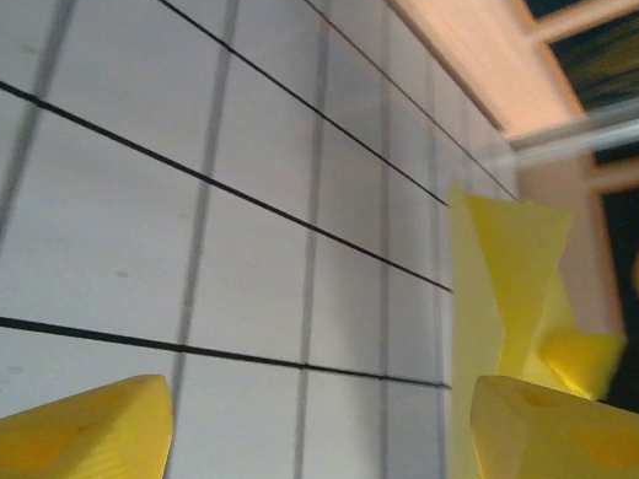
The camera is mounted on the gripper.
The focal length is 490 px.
the surface at (218,175) z-depth: 299 mm.
the plane at (499,280) z-depth: 250 mm.
the surface at (506,183) z-depth: 756 mm.
the surface at (26,340) z-depth: 202 mm.
the surface at (348,41) z-depth: 453 mm.
the surface at (47,300) z-depth: 211 mm.
depth of the surface at (422,402): 446 mm.
